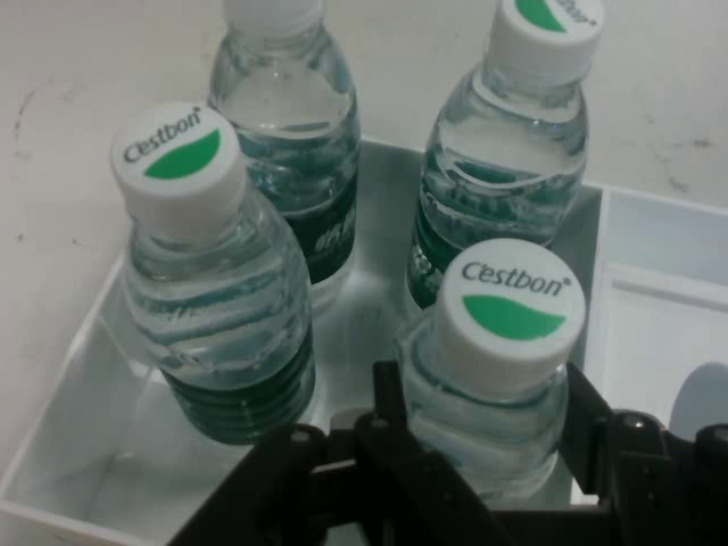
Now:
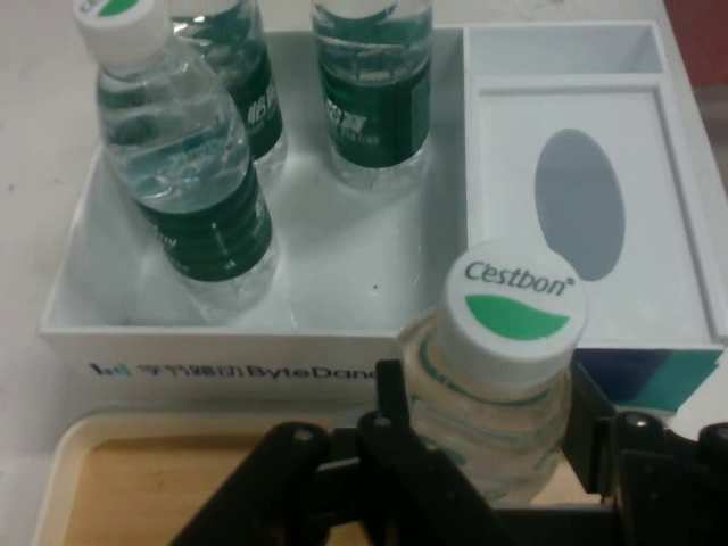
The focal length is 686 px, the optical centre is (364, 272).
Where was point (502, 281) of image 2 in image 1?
moved
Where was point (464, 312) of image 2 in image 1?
moved
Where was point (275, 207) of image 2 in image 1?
[322, 336]
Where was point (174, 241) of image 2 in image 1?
[191, 404]
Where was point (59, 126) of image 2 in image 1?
[94, 173]
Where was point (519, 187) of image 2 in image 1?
hidden
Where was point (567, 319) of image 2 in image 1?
moved
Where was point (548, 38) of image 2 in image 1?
[704, 222]
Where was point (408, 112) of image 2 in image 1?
hidden
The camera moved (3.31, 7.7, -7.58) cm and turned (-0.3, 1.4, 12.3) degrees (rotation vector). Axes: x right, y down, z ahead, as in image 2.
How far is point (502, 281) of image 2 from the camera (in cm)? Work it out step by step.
Match in image 1: it moved, so can't triangulate
Depth ≈ 15.2 cm
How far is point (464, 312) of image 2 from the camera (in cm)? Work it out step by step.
Match in image 1: it moved, so can't triangulate
Depth ≈ 14.7 cm
